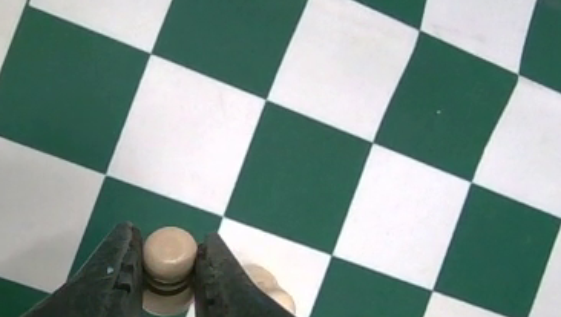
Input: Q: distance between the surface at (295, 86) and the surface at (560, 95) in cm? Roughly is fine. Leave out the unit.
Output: 9
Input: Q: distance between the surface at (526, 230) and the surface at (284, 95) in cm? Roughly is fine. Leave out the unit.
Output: 9
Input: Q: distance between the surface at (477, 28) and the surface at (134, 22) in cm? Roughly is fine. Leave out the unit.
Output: 11
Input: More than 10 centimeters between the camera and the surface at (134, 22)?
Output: yes
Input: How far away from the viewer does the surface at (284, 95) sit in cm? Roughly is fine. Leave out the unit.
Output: 20
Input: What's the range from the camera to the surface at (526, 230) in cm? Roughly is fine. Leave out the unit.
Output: 23
